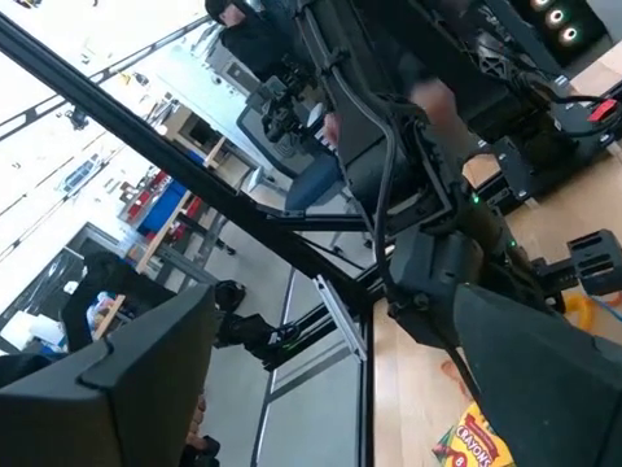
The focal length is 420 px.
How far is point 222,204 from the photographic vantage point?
63.9cm

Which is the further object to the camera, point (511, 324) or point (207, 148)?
point (207, 148)

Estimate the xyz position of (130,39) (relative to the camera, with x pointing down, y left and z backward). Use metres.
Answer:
(-1.926, 1.798, -4.092)

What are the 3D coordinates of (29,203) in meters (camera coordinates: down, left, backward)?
(-0.277, 2.565, -3.727)

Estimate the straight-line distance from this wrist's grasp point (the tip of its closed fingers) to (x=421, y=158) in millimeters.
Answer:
218

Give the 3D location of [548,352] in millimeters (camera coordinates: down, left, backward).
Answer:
(20, -41, -73)

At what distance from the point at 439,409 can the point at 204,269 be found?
13.243 feet

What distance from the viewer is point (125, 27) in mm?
4048

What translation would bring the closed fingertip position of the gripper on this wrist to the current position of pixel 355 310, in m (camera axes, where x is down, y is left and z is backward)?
(0.116, -0.069, -0.624)

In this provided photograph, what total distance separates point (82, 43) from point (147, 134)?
3.984 meters

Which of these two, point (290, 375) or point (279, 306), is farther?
point (279, 306)

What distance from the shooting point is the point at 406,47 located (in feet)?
1.499

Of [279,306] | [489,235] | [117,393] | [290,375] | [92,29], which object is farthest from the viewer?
[92,29]

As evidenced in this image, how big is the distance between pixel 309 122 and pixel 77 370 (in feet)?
6.739

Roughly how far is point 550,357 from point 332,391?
2183mm

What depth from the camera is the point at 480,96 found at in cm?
48.2

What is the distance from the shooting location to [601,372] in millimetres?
64

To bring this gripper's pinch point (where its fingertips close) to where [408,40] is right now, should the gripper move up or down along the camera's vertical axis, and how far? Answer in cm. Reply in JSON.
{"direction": "up", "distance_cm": 22.4}

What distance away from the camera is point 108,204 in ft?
13.397

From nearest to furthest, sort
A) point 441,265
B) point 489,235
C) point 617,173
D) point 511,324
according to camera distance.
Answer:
point 511,324, point 441,265, point 489,235, point 617,173

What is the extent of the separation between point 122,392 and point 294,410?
2.404 metres

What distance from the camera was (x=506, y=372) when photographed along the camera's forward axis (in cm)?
8.6

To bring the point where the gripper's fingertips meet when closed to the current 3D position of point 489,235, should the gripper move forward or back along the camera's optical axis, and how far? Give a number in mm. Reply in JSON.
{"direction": "forward", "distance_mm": 212}

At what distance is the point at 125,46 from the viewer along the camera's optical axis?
4055 mm

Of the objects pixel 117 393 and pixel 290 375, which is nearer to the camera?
pixel 117 393

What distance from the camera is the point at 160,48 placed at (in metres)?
4.371

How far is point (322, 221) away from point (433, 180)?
0.354m
